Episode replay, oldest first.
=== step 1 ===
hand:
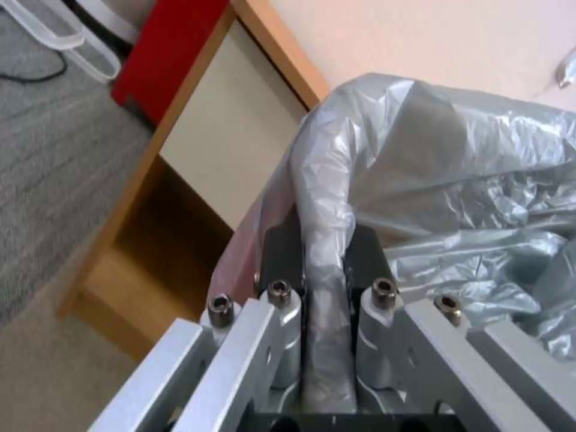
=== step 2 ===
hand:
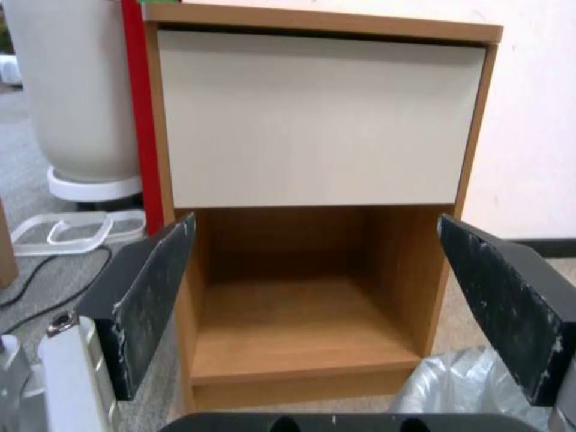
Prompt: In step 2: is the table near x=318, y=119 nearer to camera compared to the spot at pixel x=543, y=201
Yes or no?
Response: Yes

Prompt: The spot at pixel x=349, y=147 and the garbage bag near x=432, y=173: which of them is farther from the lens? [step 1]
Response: The garbage bag near x=432, y=173

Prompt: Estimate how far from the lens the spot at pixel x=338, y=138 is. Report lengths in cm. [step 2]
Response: 34.3 centimetres

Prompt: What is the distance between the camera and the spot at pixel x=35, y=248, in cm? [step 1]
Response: 45.1 centimetres

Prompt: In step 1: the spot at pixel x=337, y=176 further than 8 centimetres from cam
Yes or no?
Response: Yes

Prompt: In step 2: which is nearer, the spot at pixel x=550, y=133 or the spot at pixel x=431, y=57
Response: The spot at pixel x=431, y=57

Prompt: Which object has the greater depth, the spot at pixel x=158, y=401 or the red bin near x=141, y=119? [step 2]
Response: The red bin near x=141, y=119

